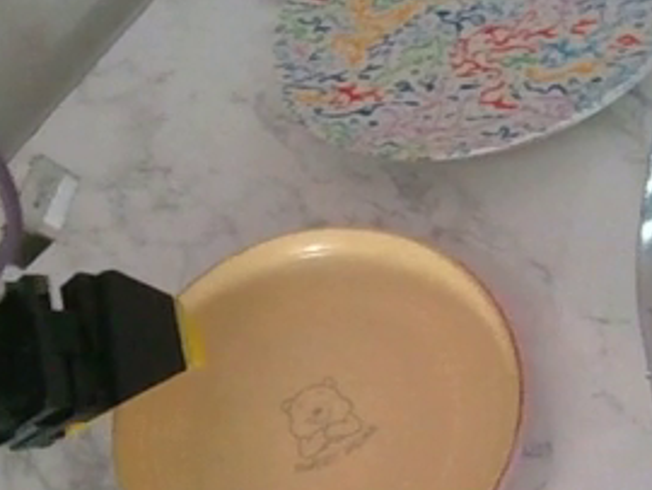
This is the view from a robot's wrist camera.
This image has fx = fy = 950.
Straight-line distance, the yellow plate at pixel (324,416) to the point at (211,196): 7.7 inches.
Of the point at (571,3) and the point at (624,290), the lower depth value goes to the point at (624,290).
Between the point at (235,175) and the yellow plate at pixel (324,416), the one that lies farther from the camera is the point at (235,175).
